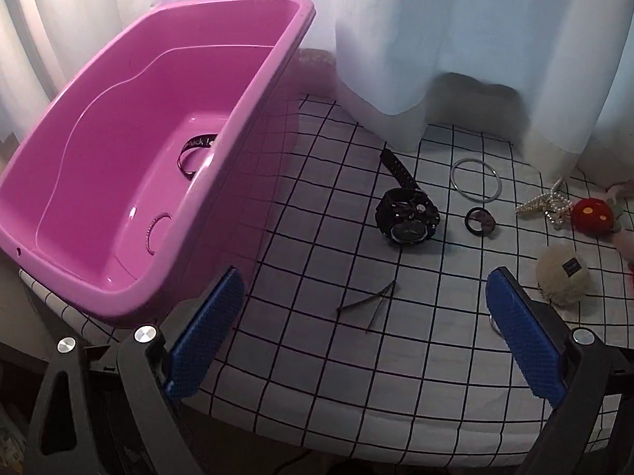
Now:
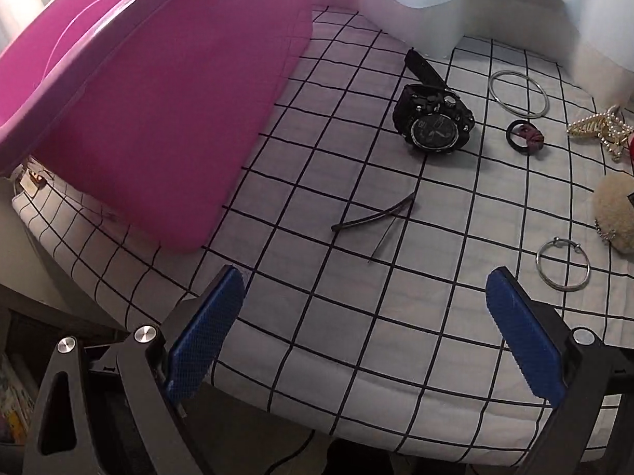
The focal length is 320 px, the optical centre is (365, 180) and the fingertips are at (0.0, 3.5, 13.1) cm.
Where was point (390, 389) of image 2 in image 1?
[391, 419]
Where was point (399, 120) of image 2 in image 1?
[381, 222]
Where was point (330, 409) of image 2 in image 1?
[348, 438]
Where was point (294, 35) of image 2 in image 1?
[285, 131]
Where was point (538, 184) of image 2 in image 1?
[491, 259]
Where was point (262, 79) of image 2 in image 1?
[264, 177]
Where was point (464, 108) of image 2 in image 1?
[431, 209]
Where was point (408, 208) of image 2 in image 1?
[391, 290]
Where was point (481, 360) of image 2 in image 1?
[454, 393]
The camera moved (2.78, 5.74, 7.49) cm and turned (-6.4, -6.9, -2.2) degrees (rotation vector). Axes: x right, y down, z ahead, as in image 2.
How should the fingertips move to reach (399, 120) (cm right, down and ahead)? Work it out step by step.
In image 1: (381, 222)
Lens distortion: small
Corrected for the turn = (381, 222) rotated by (6.4, 6.9, 2.2) degrees = (419, 188)
Parallax in y = 188 - 120 = 68 px
Pixels from centre = 188 - 180 = 8 px
Depth = (focal length * move down - pixels from centre * move ahead) / parallax = (320 * 5.74 - 8 * 7.49) / 68 = (1836.8 - 59.92) / 68 = 1776.88 / 68 = 26.1 cm
Right of the camera = (x - centre x) * depth / focal length = (399 - 365) * 26.1 / 320 = 2.8 cm
Down from the camera = (y - centre y) * depth / focal length = (120 - 180) * 26.1 / 320 = -4.9 cm
From the fingertips = (right, down, depth) - fingertips = (2.8, -4.9, 26.1) - (0.0, 3.5, 13.1) = (2.8, -8.4, 13.0) cm
Between the fingers? no
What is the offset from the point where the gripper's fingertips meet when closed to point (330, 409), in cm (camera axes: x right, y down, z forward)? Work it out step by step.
In image 1: (348, 438)
Lens distortion: large, but it has little effect on this depth
Corrected for the turn = (348, 438) rotated by (6.4, 6.9, 2.2) degrees = (378, 383)
Parallax in x = 378 - 330 = 48 px
Pixels from centre = 378 - 365 = 13 px
Depth = (focal length * move right - pixels from centre * move ahead) / parallax = (320 * 2.78 - 13 * 7.49) / 48 = (889.6 - 97.37) / 48 = 792.23 / 48 = 16.5 cm
Right of the camera ≈ -2.3 cm
Down from the camera ≈ 14.6 cm
From the fingertips = (right, down, depth) - fingertips = (-2.3, 14.6, 16.5) - (0.0, 3.5, 13.1) = (-2.3, 11.1, 3.4) cm
Between the fingers? no
